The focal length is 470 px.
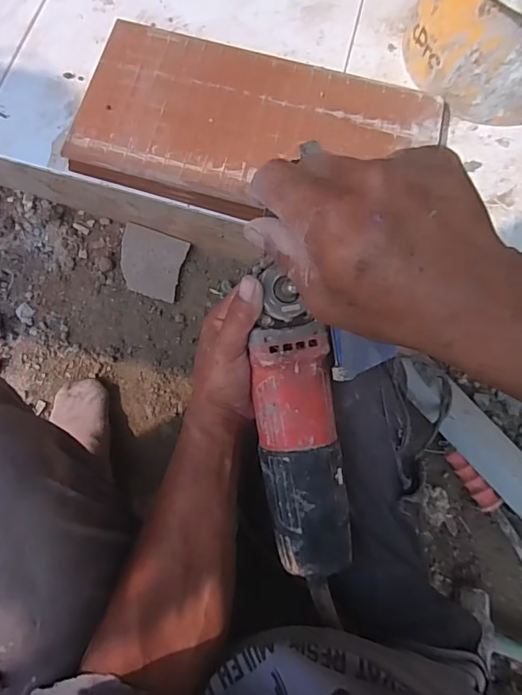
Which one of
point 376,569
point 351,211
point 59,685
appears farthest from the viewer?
point 376,569

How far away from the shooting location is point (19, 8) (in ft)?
2.235

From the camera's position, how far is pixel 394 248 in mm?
195

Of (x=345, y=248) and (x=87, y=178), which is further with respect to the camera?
(x=87, y=178)

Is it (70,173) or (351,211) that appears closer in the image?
(351,211)

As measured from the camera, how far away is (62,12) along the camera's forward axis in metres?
0.694

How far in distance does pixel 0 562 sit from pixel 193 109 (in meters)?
0.600

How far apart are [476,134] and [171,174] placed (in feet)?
1.582

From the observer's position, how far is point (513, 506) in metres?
0.729

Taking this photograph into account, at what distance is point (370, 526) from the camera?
427 millimetres

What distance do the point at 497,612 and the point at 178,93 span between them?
85.3 centimetres

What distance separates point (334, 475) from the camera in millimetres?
382

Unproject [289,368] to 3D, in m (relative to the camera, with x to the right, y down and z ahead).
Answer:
(0.018, 0.013, 0.366)

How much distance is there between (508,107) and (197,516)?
732mm

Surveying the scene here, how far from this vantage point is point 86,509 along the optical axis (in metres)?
0.320

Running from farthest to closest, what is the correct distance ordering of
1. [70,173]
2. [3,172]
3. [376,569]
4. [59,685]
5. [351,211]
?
[3,172] → [70,173] → [376,569] → [59,685] → [351,211]

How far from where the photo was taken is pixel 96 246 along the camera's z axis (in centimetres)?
74.1

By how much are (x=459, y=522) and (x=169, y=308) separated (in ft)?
1.738

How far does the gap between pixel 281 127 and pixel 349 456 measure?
0.465 meters

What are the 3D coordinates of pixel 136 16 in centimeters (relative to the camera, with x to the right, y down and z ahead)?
(-20.9, -54.9, 71.3)

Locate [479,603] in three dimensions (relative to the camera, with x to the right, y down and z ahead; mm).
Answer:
(274, 327, 689)

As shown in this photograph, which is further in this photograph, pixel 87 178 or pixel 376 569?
pixel 87 178

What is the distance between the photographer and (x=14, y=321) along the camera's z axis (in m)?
0.700
